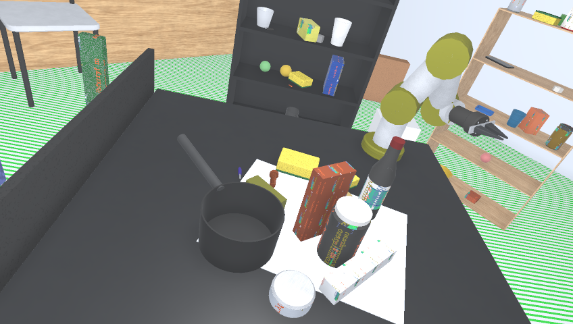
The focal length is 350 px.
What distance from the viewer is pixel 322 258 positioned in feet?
2.50

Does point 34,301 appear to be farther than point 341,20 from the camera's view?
No

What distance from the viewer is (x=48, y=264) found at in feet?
2.08

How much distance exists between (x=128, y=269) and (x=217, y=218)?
21.2 cm

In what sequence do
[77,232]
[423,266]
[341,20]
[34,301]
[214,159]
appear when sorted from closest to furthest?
1. [34,301]
2. [77,232]
3. [423,266]
4. [214,159]
5. [341,20]

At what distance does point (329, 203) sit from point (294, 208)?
0.14 m

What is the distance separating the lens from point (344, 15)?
1774 mm

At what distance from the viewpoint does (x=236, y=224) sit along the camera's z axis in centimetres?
80.0

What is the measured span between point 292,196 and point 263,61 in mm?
1142

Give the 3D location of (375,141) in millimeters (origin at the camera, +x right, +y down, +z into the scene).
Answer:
(297, -69, 1186)

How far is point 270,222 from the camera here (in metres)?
0.80

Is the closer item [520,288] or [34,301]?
[34,301]

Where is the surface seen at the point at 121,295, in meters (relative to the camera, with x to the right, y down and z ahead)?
(-0.286, 0.232, 0.617)

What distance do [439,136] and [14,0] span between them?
107.16 inches

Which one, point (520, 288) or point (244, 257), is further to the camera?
point (520, 288)

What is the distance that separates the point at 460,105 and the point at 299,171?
606 millimetres

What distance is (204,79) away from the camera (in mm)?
2813

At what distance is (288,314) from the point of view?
25.20 inches

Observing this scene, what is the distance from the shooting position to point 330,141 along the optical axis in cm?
120.3

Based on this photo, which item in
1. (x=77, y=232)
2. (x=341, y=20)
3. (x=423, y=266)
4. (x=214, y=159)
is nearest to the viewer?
(x=77, y=232)

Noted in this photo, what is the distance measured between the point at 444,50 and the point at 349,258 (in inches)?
24.14

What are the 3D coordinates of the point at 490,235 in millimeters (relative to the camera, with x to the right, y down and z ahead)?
(1150, 417, 2003)

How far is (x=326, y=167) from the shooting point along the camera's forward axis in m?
0.73
